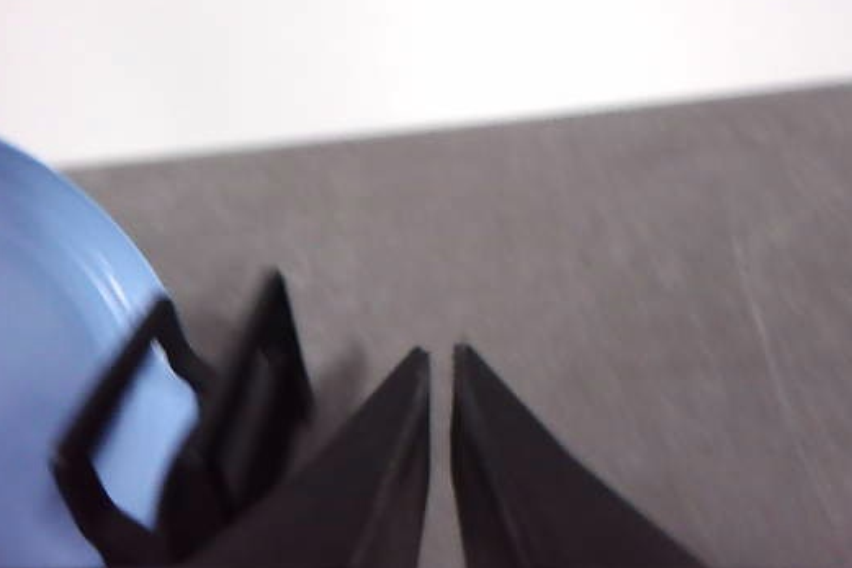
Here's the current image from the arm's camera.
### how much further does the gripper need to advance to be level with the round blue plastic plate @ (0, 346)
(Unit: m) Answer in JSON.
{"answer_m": 0.163}

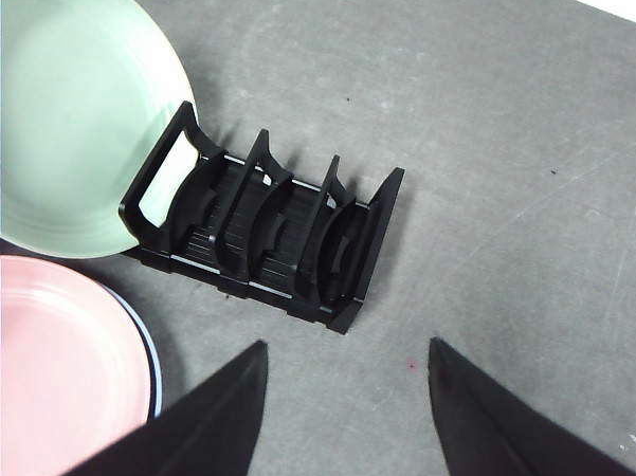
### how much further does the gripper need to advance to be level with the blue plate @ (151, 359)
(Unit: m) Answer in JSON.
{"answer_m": 0.176}

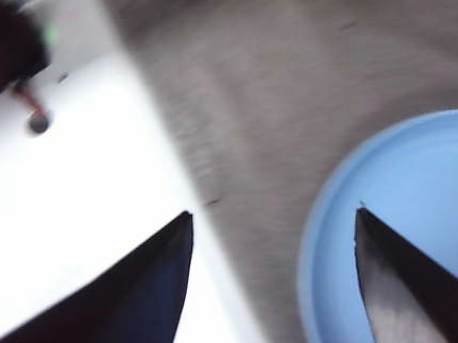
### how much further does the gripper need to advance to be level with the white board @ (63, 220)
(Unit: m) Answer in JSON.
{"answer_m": 0.181}

